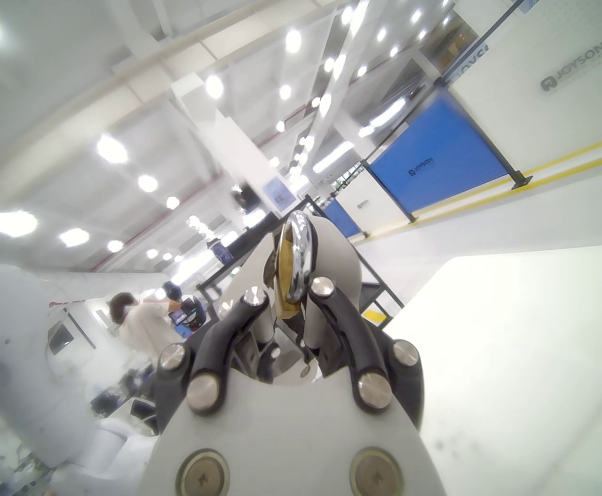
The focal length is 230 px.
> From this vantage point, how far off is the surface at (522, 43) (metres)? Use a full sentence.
The surface at (522, 43) sits 1.266 m from the camera.
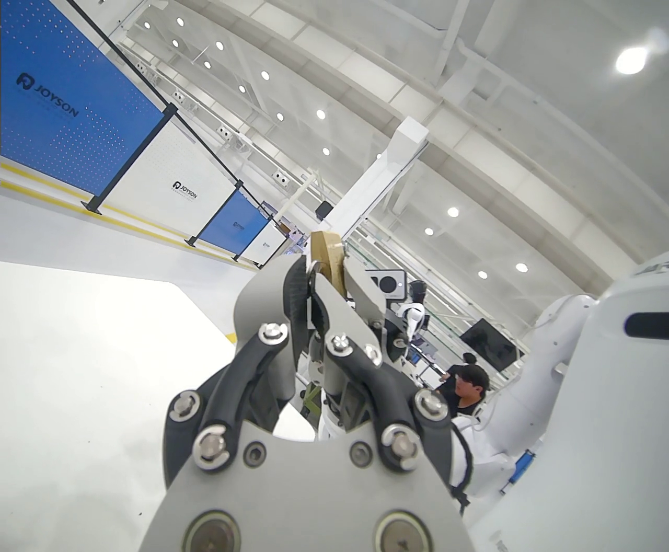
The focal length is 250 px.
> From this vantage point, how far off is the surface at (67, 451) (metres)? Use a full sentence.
The surface at (67, 451) sits 0.227 m from the camera.
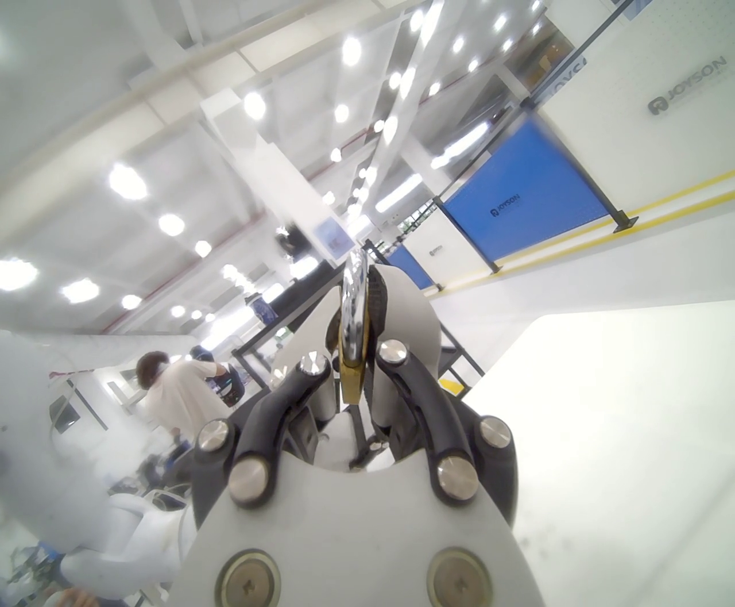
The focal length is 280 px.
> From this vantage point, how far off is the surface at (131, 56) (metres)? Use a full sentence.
The surface at (131, 56) sits 2.468 m from the camera.
